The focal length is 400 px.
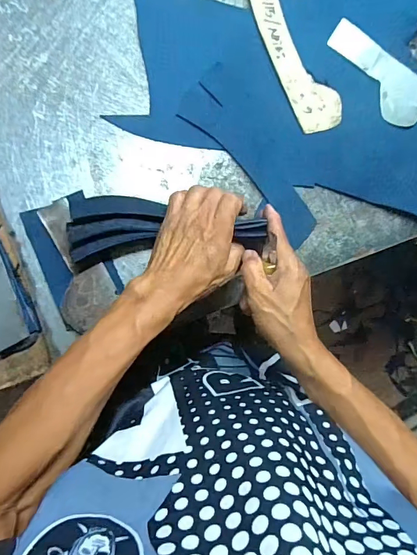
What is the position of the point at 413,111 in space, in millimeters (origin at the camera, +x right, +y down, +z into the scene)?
(248, -200, 473)

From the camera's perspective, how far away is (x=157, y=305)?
1.245ft

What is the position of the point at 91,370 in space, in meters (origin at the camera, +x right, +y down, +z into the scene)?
(-0.100, 0.081, 0.349)

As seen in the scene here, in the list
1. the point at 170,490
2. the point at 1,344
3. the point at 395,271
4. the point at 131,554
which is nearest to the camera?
the point at 131,554

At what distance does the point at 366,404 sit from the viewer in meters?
0.362

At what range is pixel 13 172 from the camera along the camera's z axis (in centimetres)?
45.4

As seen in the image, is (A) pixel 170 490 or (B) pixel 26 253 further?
(B) pixel 26 253

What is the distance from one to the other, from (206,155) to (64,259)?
0.199 metres

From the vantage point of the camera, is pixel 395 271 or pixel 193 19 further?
pixel 395 271

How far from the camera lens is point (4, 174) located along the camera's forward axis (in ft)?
1.487

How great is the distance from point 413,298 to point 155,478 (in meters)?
1.387

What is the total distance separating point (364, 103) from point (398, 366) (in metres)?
1.244

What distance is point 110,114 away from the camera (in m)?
0.464

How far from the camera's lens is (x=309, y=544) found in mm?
212

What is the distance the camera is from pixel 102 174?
465 mm

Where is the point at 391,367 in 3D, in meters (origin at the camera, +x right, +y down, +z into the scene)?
(0.699, 0.346, 1.459)

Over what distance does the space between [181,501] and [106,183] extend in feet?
1.114

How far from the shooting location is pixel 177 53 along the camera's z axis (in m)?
0.466

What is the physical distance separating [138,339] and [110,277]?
0.118 metres

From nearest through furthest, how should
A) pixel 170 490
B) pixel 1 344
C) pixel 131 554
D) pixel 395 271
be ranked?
1. pixel 131 554
2. pixel 170 490
3. pixel 1 344
4. pixel 395 271

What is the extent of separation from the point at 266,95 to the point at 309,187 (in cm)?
11.6

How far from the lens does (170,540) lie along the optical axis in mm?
242

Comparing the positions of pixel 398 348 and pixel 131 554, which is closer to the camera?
pixel 131 554
